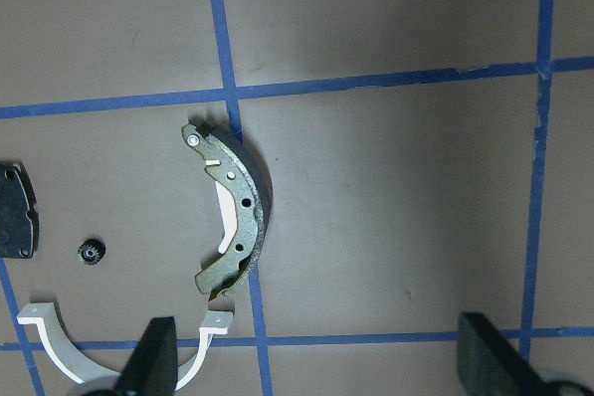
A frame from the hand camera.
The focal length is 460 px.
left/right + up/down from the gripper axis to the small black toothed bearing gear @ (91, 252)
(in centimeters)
Left by 18.4 cm, then down by 5.6 cm.
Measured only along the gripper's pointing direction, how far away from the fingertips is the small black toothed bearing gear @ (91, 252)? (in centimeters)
25.2 cm.
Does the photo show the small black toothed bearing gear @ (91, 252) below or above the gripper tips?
Above.
